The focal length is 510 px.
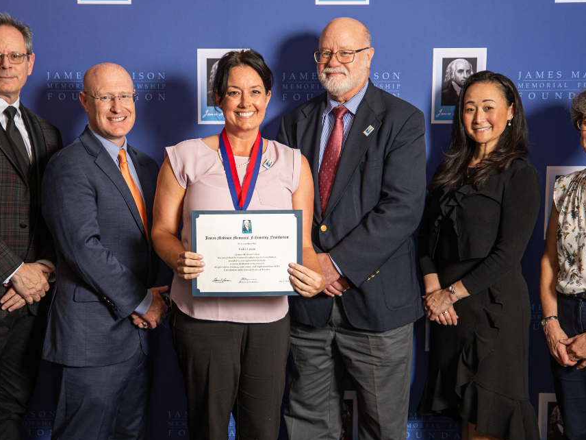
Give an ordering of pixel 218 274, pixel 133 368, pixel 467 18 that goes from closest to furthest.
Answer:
1. pixel 218 274
2. pixel 133 368
3. pixel 467 18

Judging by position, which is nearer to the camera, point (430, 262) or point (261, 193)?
point (261, 193)

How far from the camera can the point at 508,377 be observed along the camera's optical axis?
2.19 m

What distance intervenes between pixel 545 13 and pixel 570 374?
1783mm

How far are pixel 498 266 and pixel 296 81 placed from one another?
4.49ft

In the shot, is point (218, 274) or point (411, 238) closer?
point (218, 274)

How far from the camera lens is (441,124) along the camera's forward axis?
2676mm

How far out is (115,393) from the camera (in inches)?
81.1

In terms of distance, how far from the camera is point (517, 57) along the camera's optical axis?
263 centimetres

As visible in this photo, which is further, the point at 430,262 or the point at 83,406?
the point at 430,262

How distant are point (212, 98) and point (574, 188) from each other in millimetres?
1801

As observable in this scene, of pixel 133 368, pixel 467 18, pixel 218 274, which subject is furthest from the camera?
pixel 467 18

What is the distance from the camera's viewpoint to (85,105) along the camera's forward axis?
2122 millimetres

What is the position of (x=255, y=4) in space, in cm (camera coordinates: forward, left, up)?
(264, 20, 112)

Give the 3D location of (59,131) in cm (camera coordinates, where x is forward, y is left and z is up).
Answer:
(268, 122, 47)

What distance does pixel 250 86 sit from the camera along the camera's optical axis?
1.90m

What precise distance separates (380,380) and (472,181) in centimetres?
97

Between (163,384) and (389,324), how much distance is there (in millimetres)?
1376

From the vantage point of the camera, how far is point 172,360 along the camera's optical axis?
2828 mm

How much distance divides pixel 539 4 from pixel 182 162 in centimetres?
203

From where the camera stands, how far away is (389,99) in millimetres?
2293

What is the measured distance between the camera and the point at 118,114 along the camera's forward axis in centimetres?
207

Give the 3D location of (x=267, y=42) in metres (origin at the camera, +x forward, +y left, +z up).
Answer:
(2.66, 0.13, 0.93)
